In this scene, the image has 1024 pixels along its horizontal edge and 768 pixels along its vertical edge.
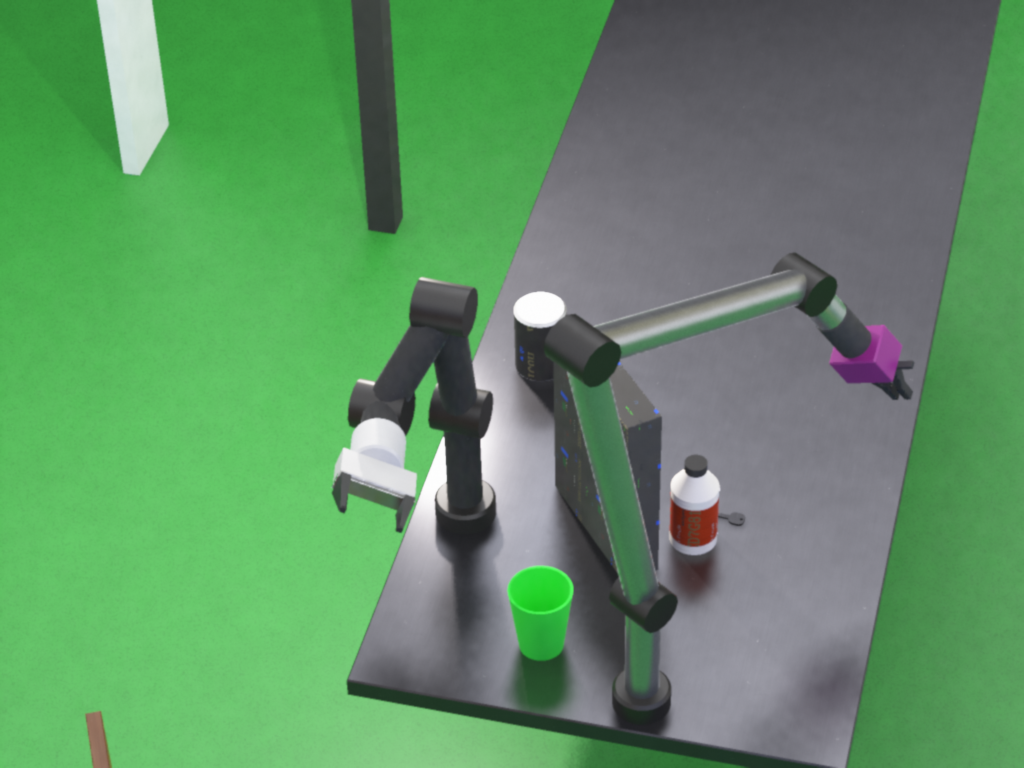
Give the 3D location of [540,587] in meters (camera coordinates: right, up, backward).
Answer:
(0.036, -0.258, -3.279)

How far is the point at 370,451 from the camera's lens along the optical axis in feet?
10.234

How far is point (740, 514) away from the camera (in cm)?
345.9

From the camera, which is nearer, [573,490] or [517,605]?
[517,605]

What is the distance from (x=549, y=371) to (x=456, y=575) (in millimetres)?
394

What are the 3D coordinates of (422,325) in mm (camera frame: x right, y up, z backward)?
(-109, 72, -3162)

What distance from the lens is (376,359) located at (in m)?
4.663

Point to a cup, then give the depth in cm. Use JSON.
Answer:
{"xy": [540, 610], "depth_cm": 330.1}

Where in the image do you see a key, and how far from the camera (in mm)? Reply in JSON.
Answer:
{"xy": [733, 518], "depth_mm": 3454}

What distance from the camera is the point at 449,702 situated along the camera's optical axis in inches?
127.60

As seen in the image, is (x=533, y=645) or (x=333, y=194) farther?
(x=333, y=194)

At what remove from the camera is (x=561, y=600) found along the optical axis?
10.743ft

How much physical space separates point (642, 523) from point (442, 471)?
62.2cm

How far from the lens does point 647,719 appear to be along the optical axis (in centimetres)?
318.7

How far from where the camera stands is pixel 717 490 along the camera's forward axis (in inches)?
132.26

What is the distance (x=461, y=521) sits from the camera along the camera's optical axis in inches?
134.87

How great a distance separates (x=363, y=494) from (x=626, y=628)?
1.169 feet

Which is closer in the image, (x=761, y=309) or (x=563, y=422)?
(x=761, y=309)

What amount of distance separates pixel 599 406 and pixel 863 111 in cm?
149.5
